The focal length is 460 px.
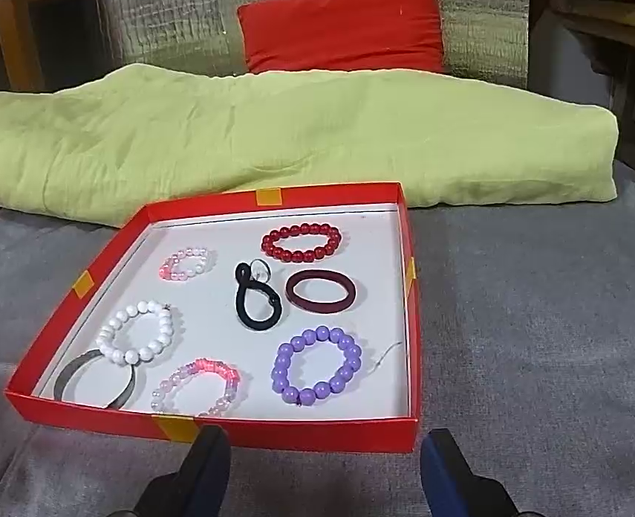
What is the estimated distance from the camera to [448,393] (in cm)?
25.1

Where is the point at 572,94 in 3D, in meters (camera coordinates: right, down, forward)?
(0.594, -0.406, 0.911)

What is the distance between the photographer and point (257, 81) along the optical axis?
0.711m

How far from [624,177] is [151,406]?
0.557 meters

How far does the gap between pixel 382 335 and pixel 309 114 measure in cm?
29.1

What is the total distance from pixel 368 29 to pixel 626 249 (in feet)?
2.177

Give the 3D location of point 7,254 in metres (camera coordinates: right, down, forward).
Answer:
(-0.380, -0.017, 0.469)

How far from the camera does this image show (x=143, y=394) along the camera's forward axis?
266mm

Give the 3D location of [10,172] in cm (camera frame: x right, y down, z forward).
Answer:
(-36.5, -11.4, 45.0)

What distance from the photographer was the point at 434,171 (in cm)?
42.7

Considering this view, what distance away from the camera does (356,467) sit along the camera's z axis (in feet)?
0.706

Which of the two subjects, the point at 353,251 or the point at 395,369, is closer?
the point at 395,369

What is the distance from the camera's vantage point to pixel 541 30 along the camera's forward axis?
0.852 metres

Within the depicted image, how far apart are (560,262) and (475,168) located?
0.124 metres

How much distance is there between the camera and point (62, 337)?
314 mm

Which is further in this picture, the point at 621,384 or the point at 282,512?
the point at 621,384

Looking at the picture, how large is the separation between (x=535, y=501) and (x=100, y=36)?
120.4 cm

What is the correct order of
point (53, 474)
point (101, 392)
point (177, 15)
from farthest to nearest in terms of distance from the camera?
point (177, 15) → point (101, 392) → point (53, 474)

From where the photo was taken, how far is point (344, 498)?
20.1cm

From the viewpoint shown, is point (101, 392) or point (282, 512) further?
point (101, 392)

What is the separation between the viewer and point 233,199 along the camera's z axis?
1.465 ft

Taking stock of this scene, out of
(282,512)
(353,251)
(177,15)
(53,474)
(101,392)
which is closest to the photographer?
(282,512)

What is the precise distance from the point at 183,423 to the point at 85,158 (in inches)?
14.31
